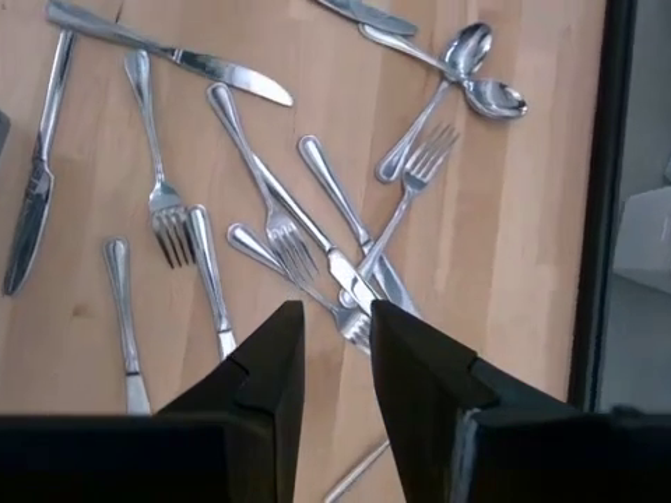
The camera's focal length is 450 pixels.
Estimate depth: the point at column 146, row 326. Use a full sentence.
The distance from the camera to the point at column 146, row 326 is 37.0 cm.

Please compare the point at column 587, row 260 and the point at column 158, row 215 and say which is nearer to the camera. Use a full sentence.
Out of the point at column 587, row 260 and the point at column 158, row 215, closest to the camera is the point at column 158, row 215.

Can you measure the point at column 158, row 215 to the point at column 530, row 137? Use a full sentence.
Measured point to point, the point at column 158, row 215 and the point at column 530, row 137 are 37.3 cm apart.

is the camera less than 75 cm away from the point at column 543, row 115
Yes

